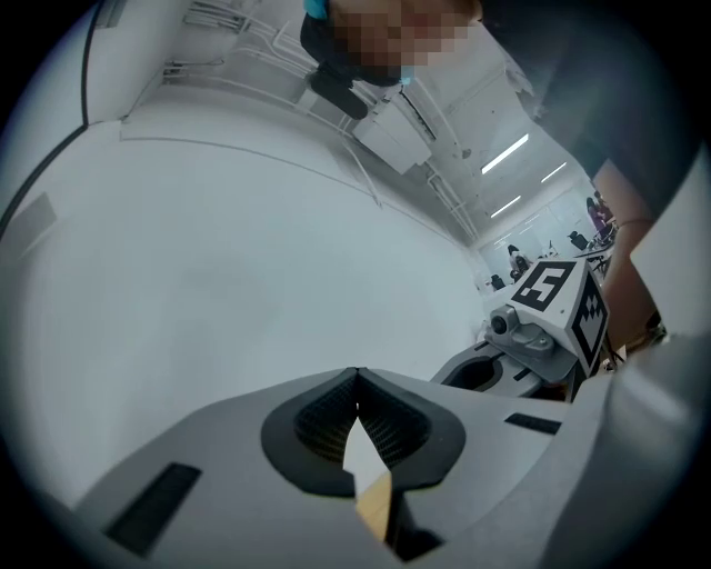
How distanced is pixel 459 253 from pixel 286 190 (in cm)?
307.9

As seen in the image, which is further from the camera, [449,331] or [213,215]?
[449,331]

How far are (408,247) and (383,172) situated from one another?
5.146ft

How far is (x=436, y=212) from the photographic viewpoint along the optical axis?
3.193 meters

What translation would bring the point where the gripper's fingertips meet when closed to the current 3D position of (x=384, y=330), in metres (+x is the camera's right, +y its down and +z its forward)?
(0.111, 0.116, 0.516)

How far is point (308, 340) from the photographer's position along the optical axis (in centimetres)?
42.3

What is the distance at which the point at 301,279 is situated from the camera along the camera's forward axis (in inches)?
19.73

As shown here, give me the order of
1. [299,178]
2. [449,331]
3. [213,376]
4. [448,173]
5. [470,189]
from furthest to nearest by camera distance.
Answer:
[470,189] → [448,173] → [449,331] → [299,178] → [213,376]

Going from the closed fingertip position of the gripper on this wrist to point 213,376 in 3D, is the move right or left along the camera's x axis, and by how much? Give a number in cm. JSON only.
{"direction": "left", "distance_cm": 28.4}

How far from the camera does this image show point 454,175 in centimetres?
283.9

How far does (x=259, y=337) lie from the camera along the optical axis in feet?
1.147

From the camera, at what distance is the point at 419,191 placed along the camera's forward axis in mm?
2832

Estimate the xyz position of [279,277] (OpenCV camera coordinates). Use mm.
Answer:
(-213, -27, 456)

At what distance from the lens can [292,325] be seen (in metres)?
0.417

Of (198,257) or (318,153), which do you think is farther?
(318,153)

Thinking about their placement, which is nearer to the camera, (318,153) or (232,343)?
(232,343)

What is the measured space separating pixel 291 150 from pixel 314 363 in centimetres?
115.7

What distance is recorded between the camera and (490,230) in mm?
4584

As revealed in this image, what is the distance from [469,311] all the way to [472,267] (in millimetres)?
2222

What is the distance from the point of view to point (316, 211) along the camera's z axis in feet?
2.311

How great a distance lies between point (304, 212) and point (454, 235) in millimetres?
4239

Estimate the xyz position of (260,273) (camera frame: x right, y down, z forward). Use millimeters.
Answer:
(-254, -34, 423)

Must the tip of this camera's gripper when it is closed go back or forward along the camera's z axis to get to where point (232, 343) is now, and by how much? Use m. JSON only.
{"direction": "forward", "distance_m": 0.195}

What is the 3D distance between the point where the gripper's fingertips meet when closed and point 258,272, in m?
0.419

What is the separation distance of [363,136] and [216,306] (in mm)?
1844

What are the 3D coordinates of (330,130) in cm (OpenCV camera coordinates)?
(-22.9, -153.2, 128.7)

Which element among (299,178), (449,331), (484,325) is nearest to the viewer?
(299,178)
